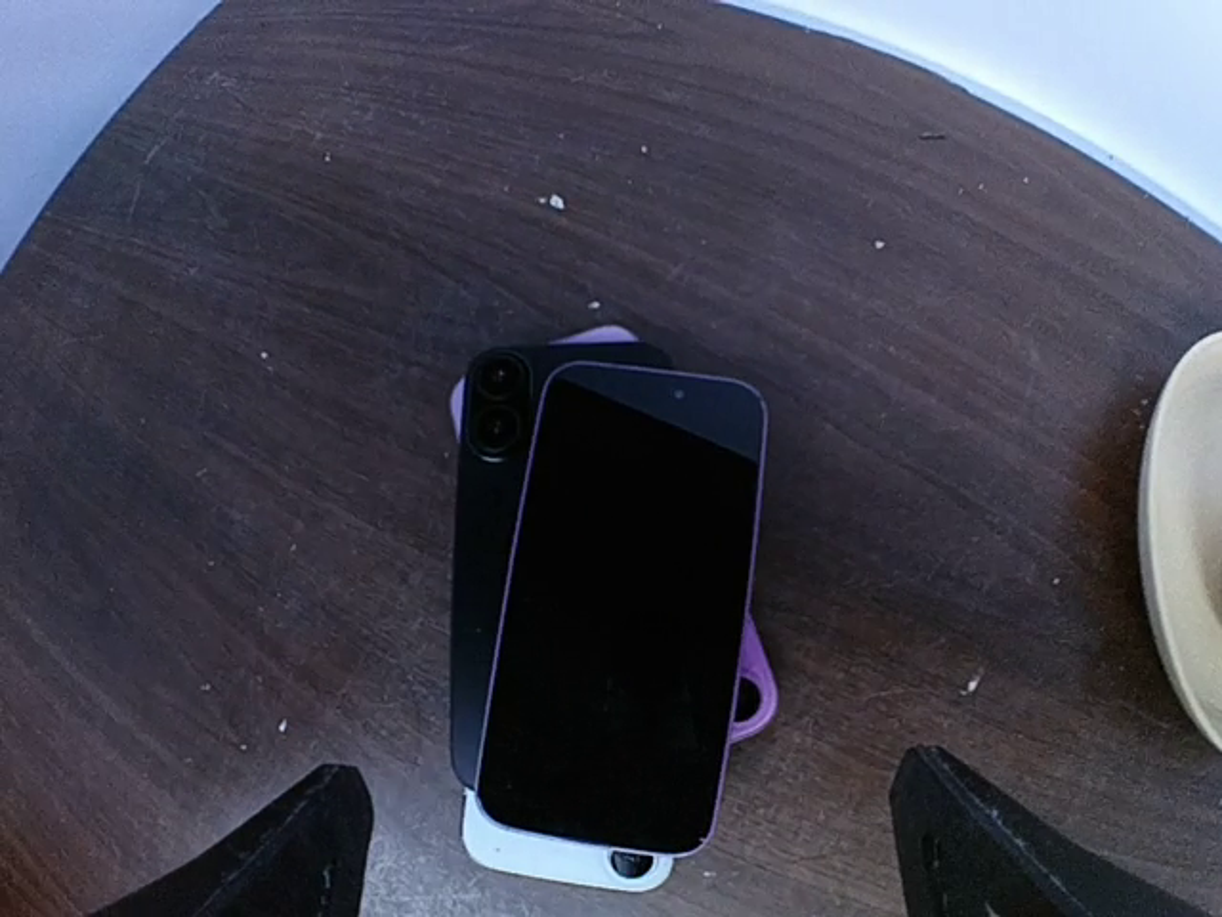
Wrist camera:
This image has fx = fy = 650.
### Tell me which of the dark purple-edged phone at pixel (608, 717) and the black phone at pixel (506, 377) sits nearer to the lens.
the dark purple-edged phone

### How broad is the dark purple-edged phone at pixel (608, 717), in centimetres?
6.9 cm

